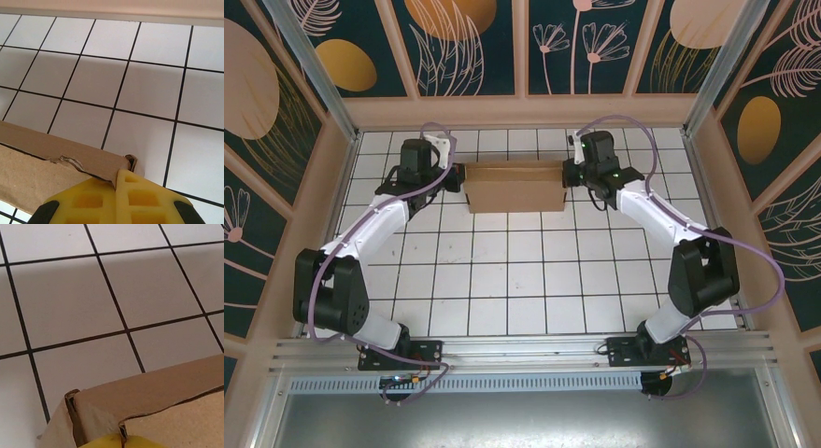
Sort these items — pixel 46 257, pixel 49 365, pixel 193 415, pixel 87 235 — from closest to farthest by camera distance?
pixel 193 415 → pixel 49 365 → pixel 46 257 → pixel 87 235

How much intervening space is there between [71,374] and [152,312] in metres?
0.114

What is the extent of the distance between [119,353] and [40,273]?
11.8 centimetres

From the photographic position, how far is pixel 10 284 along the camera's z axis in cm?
32.2

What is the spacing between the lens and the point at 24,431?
0.867ft

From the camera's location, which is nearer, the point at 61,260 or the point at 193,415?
the point at 193,415

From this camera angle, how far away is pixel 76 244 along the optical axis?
367mm

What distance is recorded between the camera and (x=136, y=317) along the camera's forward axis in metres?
0.343

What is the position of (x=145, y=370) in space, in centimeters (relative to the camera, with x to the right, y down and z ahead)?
(3.3, 3.4, 31.7)

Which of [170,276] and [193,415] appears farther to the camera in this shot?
[170,276]

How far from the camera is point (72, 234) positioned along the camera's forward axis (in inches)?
14.67

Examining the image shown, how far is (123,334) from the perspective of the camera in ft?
1.081

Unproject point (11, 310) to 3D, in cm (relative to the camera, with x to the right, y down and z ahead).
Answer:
(-9.6, -2.5, 31.0)

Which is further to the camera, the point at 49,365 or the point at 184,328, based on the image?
the point at 184,328

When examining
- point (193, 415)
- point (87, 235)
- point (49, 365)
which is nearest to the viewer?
point (193, 415)

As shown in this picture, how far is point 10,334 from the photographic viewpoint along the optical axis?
299 millimetres

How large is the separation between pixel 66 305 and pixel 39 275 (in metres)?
0.044

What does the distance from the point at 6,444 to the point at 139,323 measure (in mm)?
172

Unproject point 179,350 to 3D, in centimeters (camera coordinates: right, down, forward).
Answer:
(7.1, 1.5, 33.8)

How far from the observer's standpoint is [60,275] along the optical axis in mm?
343

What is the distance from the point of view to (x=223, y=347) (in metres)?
0.354

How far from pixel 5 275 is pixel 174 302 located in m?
0.184
